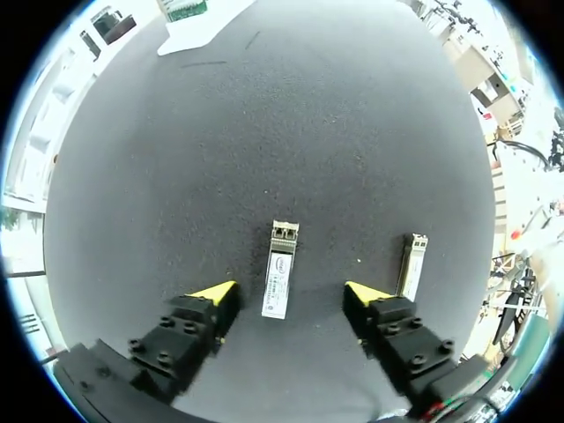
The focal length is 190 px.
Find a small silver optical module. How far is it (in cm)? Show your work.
Pixel: (280, 280)
Endpoints: (267, 268), (291, 271)
Span in pixels = √((291 - 267)² + (271 - 268)²) = 24 px
Actual span ≈ 1.3 cm
Depth = focal length × actual span / span in pixels = 190 × 1.3 / 24 = 10.3 cm
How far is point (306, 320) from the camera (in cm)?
10.3
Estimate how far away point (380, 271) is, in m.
0.109
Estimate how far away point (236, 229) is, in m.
0.106
